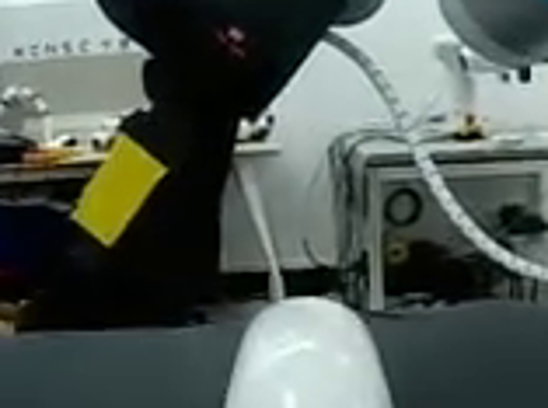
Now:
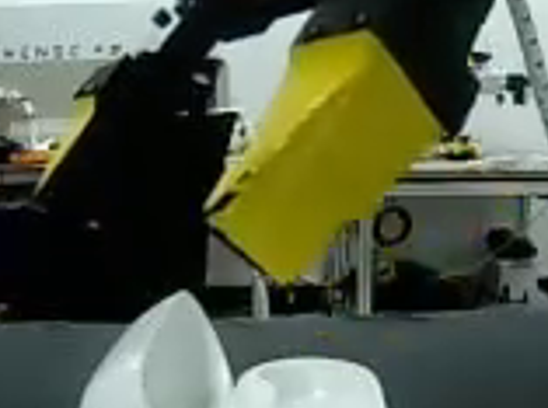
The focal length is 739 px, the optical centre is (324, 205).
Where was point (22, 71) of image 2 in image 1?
[33, 69]
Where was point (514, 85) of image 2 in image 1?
[519, 64]
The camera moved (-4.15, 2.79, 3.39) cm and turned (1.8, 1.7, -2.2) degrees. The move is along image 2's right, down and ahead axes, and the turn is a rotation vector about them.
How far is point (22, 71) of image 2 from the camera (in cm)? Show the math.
Match in image 1: (33, 69)
Lens distortion: too large to triangulate
Depth by eye ≈ 294.2 cm
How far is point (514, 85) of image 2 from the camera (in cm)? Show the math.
Match in image 1: (519, 64)
Lens distortion: too large to triangulate
Depth by eye ≈ 257.6 cm
